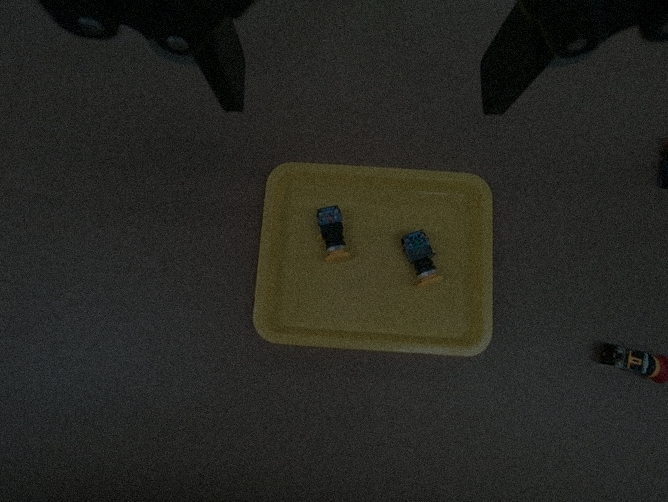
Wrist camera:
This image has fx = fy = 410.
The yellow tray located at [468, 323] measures 0.337 meters across.
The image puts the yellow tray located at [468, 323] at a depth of 0.587 meters.
